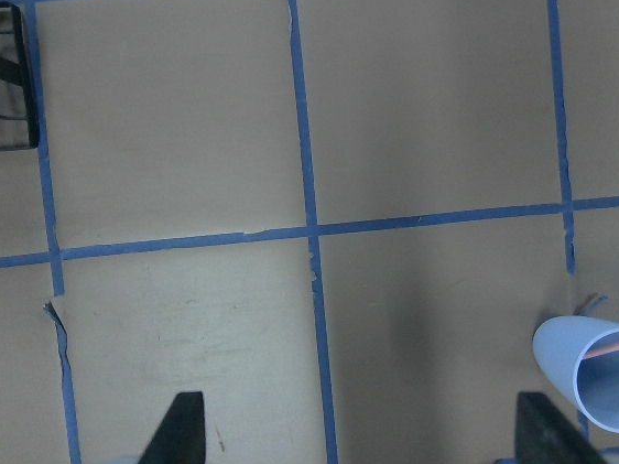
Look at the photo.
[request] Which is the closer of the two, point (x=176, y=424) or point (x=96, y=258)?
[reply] Point (x=176, y=424) is closest.
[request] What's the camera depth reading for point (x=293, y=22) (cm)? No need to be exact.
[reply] Maybe 47 cm.
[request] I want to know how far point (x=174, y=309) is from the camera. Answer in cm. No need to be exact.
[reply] I'd say 48 cm.
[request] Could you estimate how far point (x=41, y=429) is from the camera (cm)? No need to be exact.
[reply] 49 cm, roughly.
